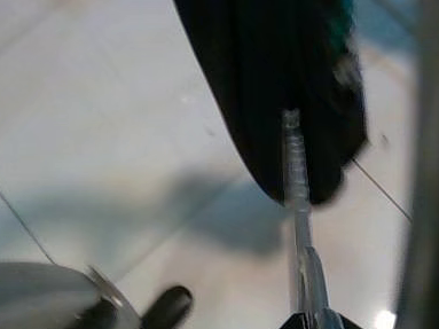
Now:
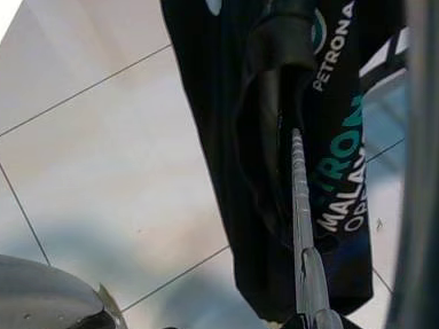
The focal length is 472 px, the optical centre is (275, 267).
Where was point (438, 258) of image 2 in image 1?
on the gripper
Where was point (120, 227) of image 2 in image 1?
[102, 186]
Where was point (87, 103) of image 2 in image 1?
[34, 45]
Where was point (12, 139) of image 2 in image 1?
out of view
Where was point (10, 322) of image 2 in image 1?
out of view
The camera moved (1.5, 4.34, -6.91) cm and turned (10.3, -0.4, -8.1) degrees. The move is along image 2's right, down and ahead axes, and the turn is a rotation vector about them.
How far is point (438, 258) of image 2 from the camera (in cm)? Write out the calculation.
In image 1: it moves with the camera, so can't triangulate
Estimated depth ≈ 5.6 cm
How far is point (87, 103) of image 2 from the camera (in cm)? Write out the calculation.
In image 1: (34, 45)
Lens distortion: small
Corrected for the turn = (34, 45) rotated by (-10.3, 0.4, 8.1) degrees = (80, 113)
Parallax in y = 113 - 103 = 10 px
Pixels from centre = 113 - 267 = -154 px
Depth = (focal length · move down - pixels from centre · move ahead) / parallax = (472 · 4.34 - (-154) · (-6.91)) / 10 = (2048.48 - 1064.14) / 10 = 984.34 / 10 = 98.4 cm
